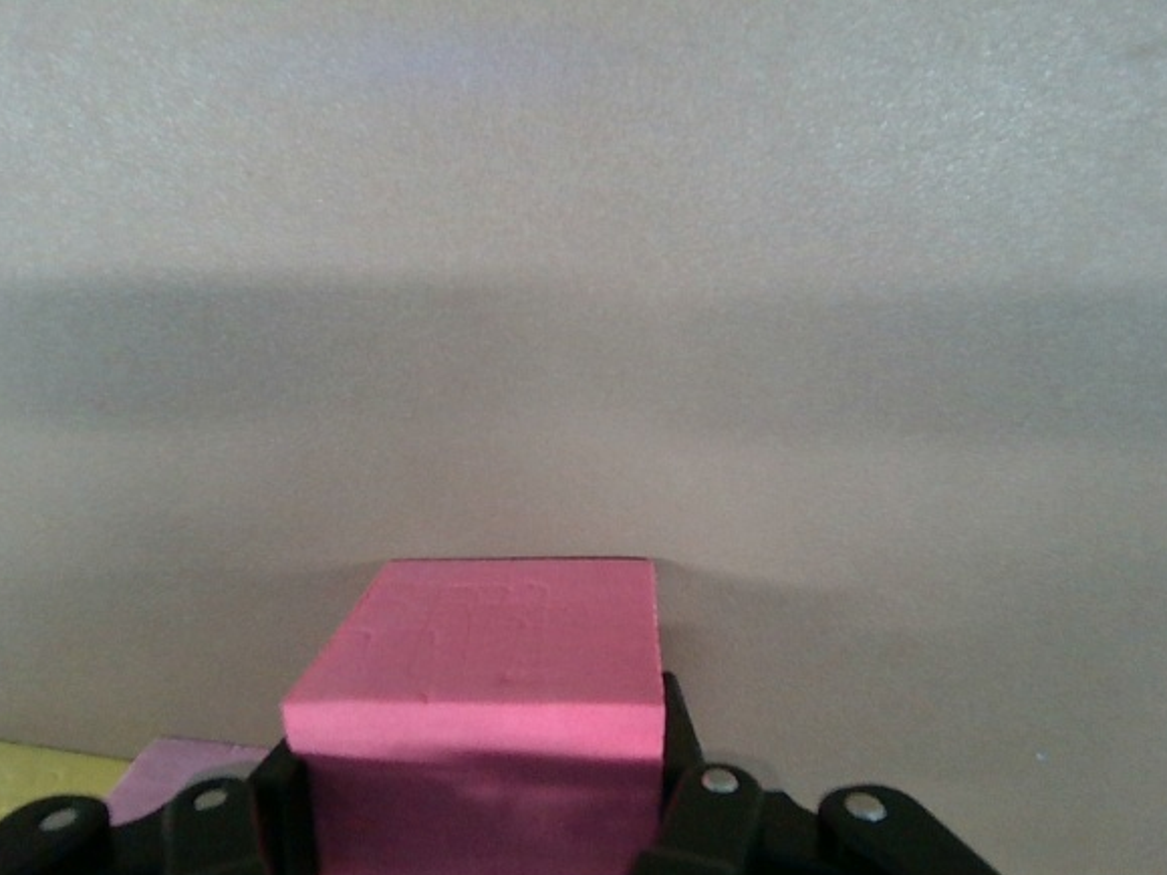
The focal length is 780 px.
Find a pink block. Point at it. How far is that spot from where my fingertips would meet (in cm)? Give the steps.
Where the fingertips would meet: at (501, 704), depth ≈ 16.4 cm
Pink block: at (474, 724), depth ≈ 11.1 cm
Forward = object depth − fingertip depth = 11.1 − 16.4 = -5.3 cm
Right of the fingertips ≈ 0.0 cm
Down from the fingertips ≈ -1.6 cm
Straight-line distance = √(forward² + right² + down²) = √((-5.3)² + 0.0² + (-1.6)²) = 5.5 cm
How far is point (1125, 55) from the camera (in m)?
0.145
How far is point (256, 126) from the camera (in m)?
0.157
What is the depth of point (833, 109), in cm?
15.0
